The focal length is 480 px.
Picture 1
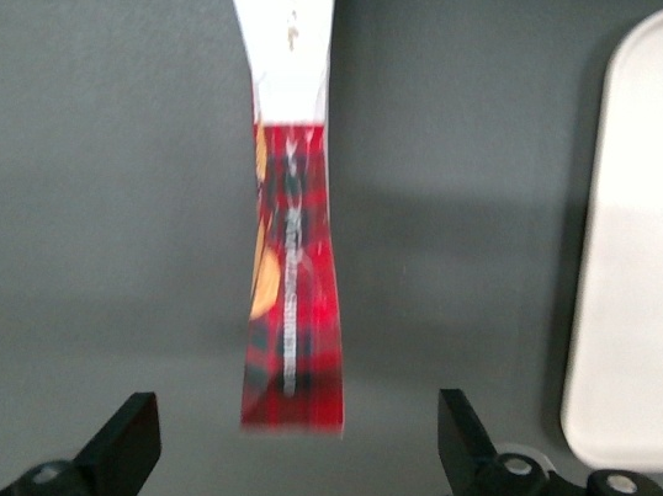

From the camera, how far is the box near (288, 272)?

approximately 16.3 cm

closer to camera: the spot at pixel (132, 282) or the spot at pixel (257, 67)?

the spot at pixel (257, 67)

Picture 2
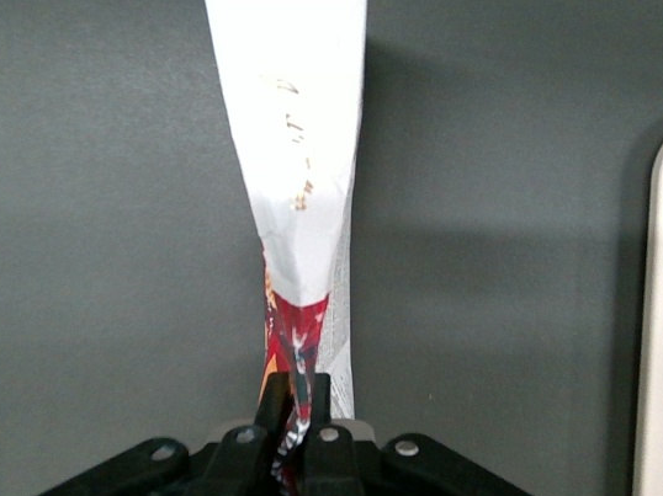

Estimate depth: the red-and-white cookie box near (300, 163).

approximately 11.2 cm

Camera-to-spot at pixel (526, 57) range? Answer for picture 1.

approximately 25.0 cm

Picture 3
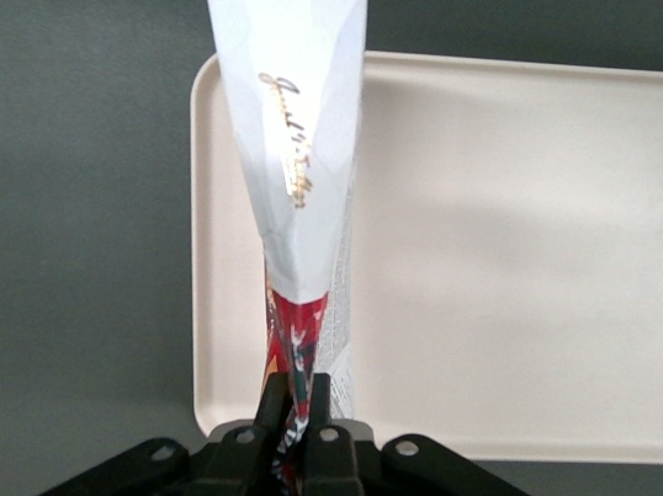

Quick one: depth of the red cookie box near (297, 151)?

approximately 11.1 cm

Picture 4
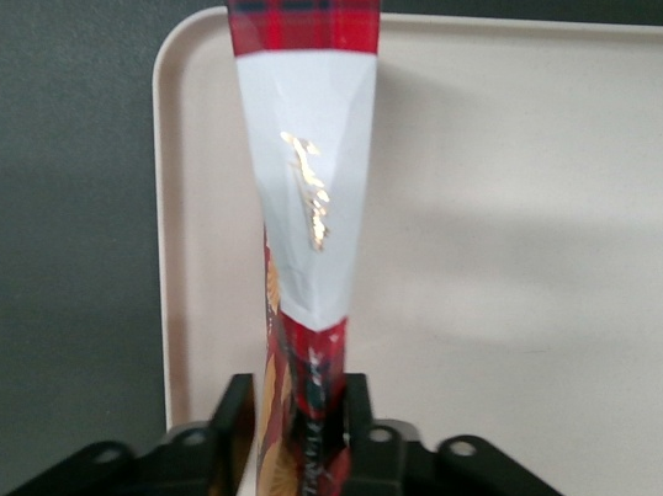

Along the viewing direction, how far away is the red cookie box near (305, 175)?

approximately 12.0 cm

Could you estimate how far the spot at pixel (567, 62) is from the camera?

approximately 22.7 cm

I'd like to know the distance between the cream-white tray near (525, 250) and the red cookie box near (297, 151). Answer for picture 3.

approximately 25.0 cm

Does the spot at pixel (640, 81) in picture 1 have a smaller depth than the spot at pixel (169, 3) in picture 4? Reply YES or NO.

NO

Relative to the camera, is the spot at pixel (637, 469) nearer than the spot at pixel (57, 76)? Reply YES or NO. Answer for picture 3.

NO

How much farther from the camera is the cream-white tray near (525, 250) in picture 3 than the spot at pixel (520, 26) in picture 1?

7.2 cm

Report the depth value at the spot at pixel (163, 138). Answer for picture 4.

approximately 22.5 cm

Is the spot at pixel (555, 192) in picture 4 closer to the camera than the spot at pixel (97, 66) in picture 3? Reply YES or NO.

YES

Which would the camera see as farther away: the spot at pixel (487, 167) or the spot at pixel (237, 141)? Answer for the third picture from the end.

the spot at pixel (487, 167)

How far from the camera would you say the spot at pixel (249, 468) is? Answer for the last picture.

approximately 25.4 cm

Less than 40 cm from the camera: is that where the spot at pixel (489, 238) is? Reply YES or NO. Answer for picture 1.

YES

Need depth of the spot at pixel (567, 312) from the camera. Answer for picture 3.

approximately 33.0 cm

